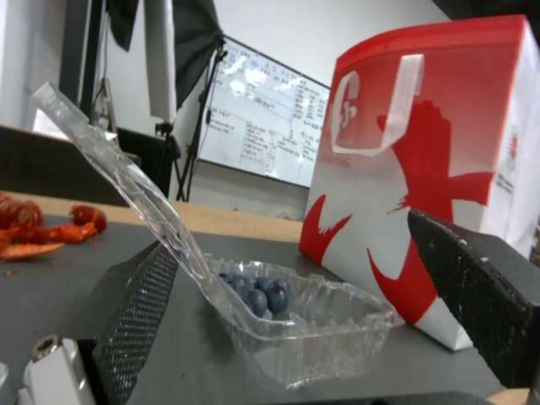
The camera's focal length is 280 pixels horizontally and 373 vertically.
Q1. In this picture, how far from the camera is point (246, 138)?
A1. Approximately 2.724 meters.

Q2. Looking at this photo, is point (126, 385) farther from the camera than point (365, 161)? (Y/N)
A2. N

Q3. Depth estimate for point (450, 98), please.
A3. Depth: 0.325 meters.

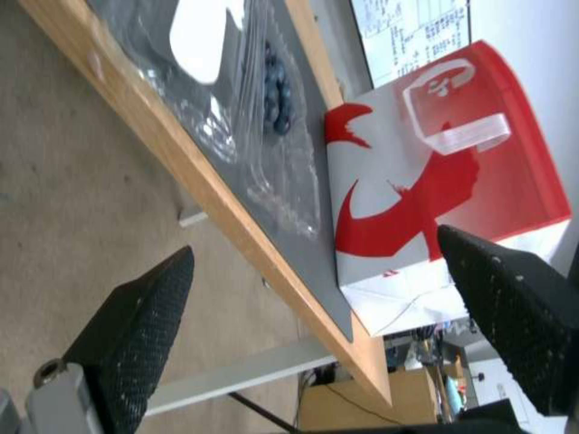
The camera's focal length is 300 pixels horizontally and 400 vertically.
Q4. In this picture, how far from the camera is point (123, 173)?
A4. Approximately 1.110 meters.

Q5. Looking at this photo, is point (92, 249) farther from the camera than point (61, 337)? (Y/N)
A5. Y

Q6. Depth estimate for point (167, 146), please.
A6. Depth: 0.193 meters.

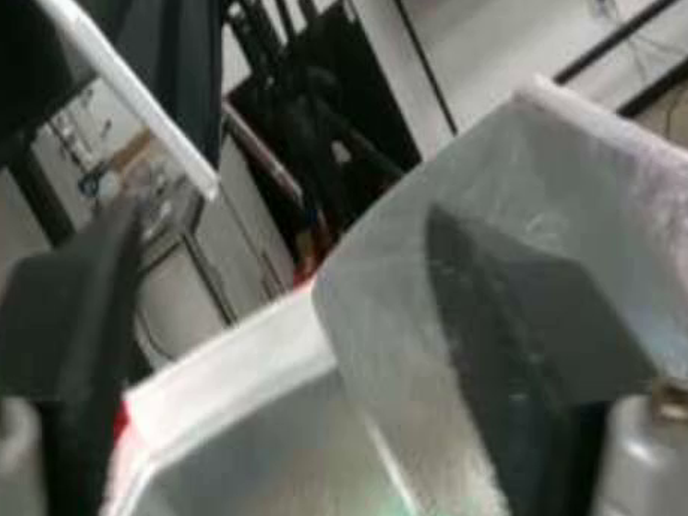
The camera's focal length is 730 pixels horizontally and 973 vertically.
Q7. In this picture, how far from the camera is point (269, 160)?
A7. Approximately 2.586 meters.

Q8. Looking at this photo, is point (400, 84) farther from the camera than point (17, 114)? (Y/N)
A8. Y

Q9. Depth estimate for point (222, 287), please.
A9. Depth: 1.949 meters.

